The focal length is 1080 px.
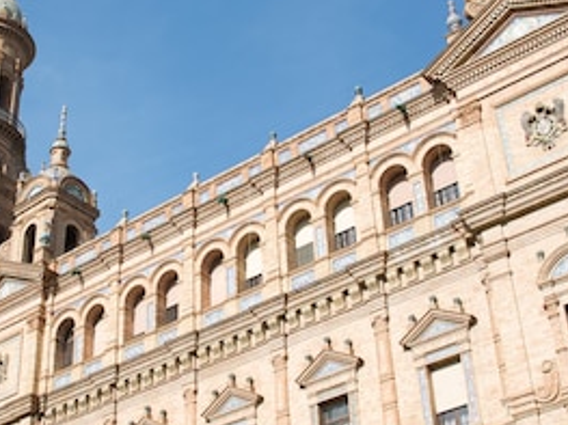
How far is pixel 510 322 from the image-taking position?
22752 millimetres

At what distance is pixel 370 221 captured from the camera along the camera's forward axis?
88.0 ft

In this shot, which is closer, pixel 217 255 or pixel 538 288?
pixel 538 288

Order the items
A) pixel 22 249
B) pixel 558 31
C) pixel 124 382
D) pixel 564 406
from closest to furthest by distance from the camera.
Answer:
pixel 564 406
pixel 558 31
pixel 124 382
pixel 22 249

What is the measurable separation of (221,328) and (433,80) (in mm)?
8339

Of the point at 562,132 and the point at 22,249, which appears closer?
the point at 562,132

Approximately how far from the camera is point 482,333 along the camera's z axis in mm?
23470

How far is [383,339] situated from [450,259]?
2371 mm

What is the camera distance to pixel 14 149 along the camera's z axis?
54522 millimetres

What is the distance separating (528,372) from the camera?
72.4ft

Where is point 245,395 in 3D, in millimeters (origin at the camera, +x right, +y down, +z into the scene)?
(-979, 4579, 26874)

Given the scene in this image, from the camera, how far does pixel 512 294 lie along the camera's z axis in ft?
75.5

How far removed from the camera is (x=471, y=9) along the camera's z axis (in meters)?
28.5

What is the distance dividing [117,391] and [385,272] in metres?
9.03

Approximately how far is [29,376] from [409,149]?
13.7 metres

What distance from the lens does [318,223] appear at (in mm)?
27941

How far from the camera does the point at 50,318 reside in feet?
110

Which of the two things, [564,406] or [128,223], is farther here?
[128,223]

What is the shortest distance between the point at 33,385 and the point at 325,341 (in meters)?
10.6

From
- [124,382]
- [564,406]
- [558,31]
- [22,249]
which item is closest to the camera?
[564,406]

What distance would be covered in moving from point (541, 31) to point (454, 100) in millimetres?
2635

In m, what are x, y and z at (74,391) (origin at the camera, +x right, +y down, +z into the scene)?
(-6.07, 5.20, 30.88)

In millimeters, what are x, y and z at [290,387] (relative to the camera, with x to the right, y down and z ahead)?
(145, 4241, 26209)
